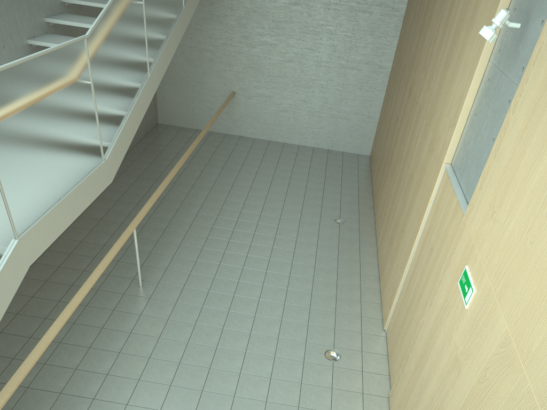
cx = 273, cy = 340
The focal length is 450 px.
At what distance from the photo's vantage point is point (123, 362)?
15.4ft

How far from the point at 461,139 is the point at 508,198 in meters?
1.62

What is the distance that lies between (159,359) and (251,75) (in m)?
7.08

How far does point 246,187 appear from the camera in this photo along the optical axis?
26.4 feet

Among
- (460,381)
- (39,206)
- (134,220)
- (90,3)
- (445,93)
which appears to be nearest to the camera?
(460,381)

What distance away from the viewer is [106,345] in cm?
484

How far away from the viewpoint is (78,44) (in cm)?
361

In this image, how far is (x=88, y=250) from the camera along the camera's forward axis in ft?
20.0

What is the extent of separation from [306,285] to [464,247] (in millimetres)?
2950

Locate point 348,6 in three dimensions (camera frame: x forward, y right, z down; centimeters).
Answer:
(818, 135, -603)

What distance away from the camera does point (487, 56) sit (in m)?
3.56

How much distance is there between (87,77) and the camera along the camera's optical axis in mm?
3825

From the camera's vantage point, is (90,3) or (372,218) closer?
(90,3)

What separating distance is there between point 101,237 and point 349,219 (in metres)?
3.91

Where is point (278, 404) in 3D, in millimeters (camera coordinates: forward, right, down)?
(4487, 45, 629)

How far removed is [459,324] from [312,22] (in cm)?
788

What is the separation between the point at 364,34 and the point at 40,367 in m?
8.17

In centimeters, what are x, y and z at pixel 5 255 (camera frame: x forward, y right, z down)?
(314, -185, -59)

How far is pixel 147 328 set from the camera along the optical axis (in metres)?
5.10

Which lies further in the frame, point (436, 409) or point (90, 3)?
point (90, 3)

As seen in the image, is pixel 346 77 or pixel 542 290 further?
pixel 346 77

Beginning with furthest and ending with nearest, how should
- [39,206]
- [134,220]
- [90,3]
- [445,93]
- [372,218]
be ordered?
1. [372,218]
2. [90,3]
3. [134,220]
4. [445,93]
5. [39,206]

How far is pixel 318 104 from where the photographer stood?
931 cm
